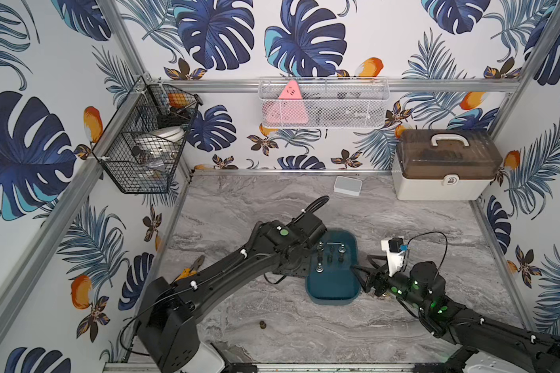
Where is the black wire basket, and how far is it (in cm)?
(142, 145), 82.6 cm
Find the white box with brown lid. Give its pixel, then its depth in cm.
(429, 164), 104.6 cm
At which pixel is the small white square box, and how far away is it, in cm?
(349, 185), 117.4 cm
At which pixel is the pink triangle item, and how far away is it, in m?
(290, 108), 0.935 m
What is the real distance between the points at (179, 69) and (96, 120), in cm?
30.3
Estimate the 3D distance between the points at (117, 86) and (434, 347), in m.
1.154
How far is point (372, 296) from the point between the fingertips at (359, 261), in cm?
16.7
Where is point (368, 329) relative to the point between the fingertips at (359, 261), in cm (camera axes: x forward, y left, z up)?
3.3, -3.0, -20.2
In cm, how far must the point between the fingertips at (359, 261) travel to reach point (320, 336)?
24.2
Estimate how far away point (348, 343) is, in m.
0.824
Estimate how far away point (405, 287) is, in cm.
71.0
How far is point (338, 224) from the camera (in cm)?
109.0
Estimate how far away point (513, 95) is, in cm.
96.0
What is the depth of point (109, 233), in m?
0.809
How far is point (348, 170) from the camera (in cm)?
128.3
